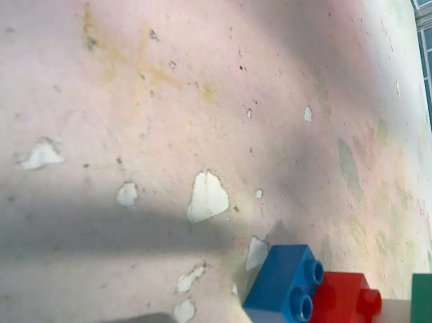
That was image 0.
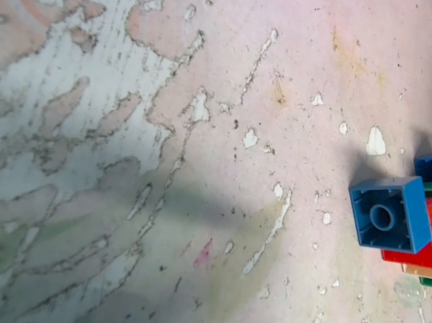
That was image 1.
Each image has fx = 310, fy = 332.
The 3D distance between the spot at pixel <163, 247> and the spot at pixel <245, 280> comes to 1.4 in.
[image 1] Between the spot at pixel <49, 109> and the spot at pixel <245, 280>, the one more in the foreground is the spot at pixel <49, 109>.
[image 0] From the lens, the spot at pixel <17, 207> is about 3.1 in away.
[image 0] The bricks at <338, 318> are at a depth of 4.2 in.
